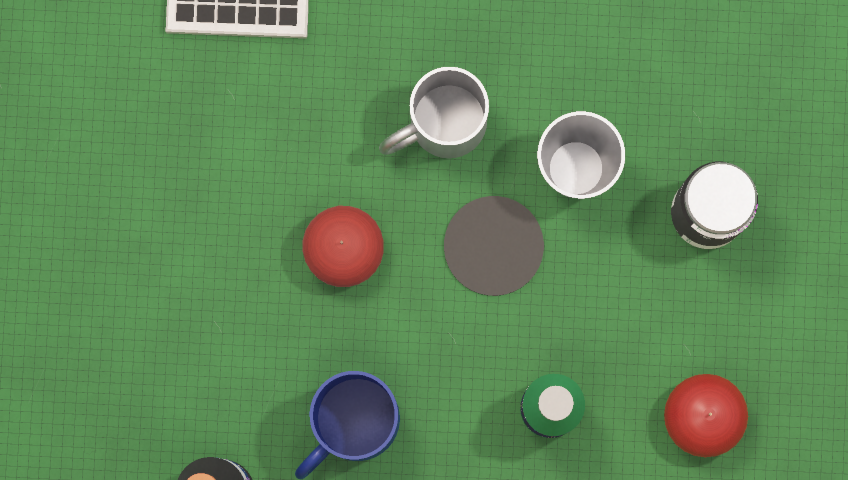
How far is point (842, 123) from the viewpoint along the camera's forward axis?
2.655 meters

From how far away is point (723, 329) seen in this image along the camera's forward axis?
8.657ft

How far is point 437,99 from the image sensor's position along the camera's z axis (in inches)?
104.54

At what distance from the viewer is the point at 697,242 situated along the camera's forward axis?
260.4cm

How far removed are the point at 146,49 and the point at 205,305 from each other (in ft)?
0.799

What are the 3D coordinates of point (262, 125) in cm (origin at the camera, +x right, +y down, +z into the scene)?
(-14.9, -10.6, 265.8)

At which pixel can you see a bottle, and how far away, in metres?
(552, 406), 2.493 metres

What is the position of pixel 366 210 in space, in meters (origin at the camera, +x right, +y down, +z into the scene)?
(-0.053, -0.027, 2.651)

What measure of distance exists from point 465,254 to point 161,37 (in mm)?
346

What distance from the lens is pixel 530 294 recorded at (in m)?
2.643

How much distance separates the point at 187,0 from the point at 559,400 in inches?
20.30

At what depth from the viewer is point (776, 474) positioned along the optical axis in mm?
2626

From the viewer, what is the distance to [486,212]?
2.646 meters

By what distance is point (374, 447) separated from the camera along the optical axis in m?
2.627

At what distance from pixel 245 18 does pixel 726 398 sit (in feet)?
1.836

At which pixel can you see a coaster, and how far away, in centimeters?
(493,245), 264.3 centimeters
